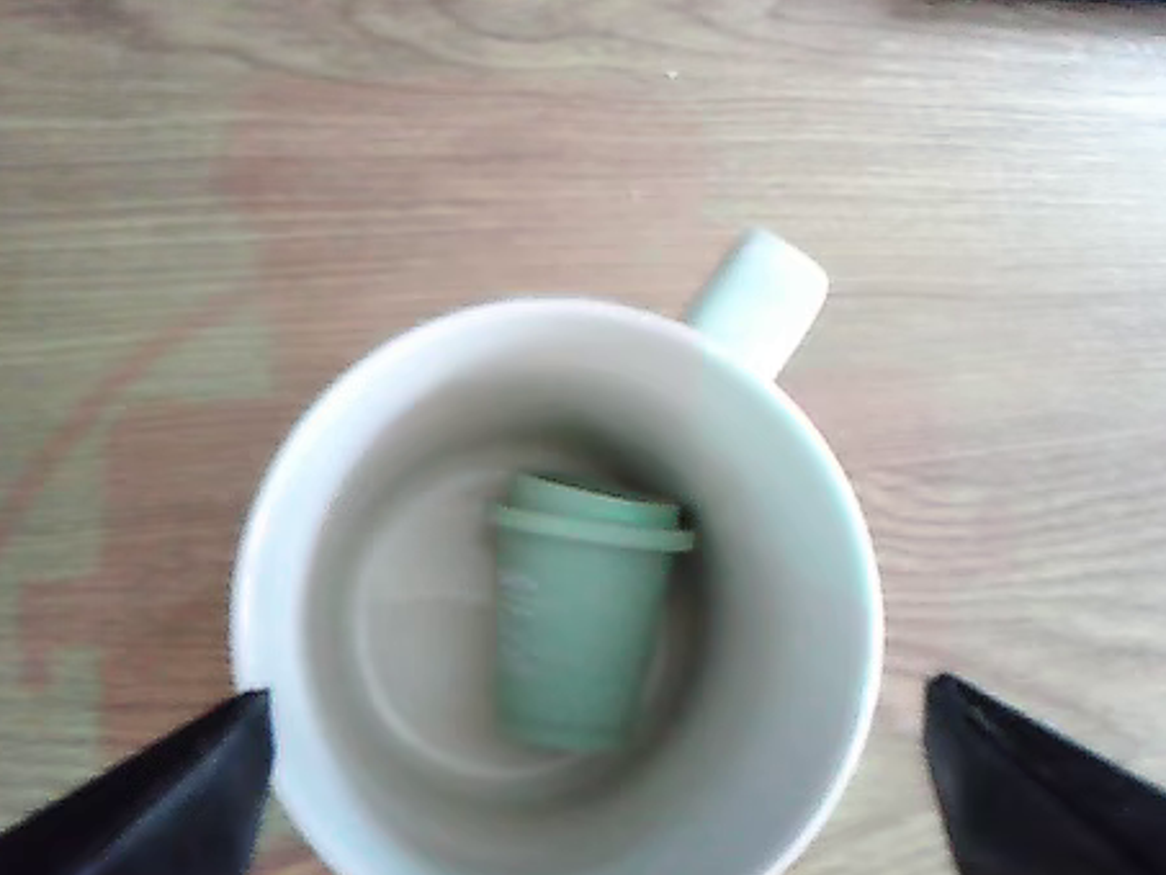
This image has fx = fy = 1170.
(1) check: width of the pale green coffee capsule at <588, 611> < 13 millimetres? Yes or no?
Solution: No
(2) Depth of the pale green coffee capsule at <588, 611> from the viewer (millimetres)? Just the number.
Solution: 198
